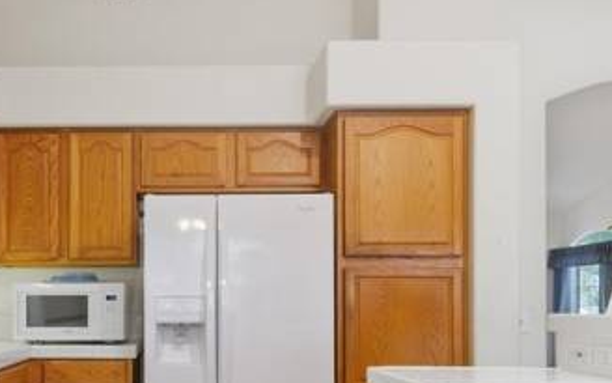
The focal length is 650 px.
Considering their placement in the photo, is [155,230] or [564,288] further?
[564,288]

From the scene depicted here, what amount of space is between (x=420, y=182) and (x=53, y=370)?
199 centimetres

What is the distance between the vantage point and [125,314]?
332 cm

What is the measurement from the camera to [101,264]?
3.36 meters

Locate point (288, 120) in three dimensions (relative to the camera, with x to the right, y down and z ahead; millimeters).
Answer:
(-119, -359, 3548)

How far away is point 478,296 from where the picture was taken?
322cm

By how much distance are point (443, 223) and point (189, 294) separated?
1240 millimetres

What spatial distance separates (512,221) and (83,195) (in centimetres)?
211

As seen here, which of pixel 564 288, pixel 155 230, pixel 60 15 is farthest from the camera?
pixel 564 288

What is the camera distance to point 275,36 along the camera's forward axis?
394cm

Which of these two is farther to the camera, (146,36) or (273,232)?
(146,36)

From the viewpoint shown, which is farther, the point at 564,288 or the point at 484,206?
the point at 564,288

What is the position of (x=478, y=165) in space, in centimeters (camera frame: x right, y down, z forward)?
(76, -10, 333)

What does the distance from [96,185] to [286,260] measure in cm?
111

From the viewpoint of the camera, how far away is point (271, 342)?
3021 mm

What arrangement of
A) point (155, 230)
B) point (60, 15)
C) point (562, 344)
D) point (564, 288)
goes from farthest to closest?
1. point (564, 288)
2. point (60, 15)
3. point (155, 230)
4. point (562, 344)

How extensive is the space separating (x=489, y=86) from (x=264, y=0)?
54.2 inches

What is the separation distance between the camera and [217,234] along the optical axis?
3051 millimetres

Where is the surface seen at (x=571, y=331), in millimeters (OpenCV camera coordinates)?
(838, 470, 2317)

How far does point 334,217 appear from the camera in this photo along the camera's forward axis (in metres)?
3.22

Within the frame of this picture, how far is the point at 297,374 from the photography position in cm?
302

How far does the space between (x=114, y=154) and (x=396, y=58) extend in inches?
57.7

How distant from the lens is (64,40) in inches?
146
